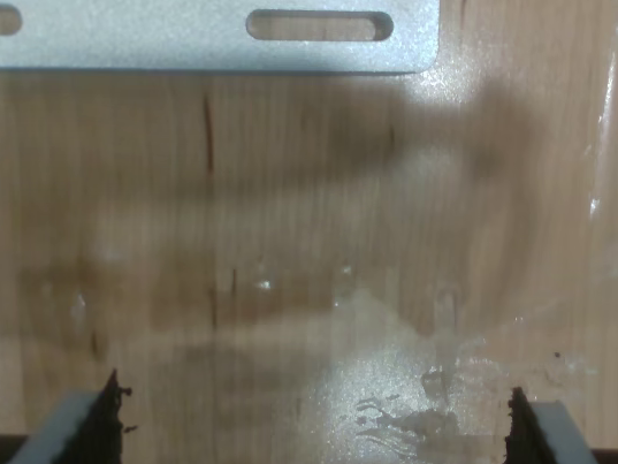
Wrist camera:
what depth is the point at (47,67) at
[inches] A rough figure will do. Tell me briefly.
Seen from the camera, the point at (47,67) lies at a depth of 5 inches.

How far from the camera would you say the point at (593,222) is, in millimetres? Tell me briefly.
In this image, the depth of the point at (593,222) is roughly 166 millimetres.

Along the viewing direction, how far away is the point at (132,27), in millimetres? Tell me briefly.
The depth of the point at (132,27) is 134 millimetres.

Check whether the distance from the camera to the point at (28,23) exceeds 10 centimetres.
Yes

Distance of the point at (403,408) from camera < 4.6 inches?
No

